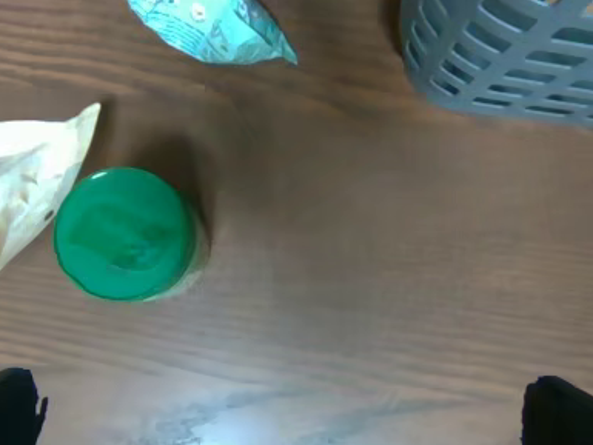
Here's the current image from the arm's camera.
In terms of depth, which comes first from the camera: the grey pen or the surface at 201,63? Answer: Not in this picture.
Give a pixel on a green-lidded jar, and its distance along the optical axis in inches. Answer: 125,234, 9.4 inches
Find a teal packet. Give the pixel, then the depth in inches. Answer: 199,6, 11.9 inches
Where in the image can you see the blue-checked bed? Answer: No blue-checked bed in this image.
